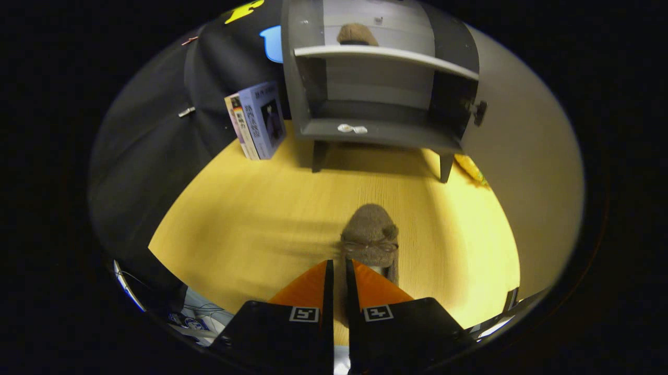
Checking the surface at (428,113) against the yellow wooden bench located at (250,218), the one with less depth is the yellow wooden bench located at (250,218).
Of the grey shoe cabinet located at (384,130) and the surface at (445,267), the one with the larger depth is the grey shoe cabinet located at (384,130).
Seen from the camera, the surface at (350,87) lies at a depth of 18.1 in.
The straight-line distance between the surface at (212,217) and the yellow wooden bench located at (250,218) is 4.2 in.
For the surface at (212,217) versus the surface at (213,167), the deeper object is the surface at (213,167).
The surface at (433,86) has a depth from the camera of 15.0 in.
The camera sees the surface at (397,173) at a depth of 15.8 in.
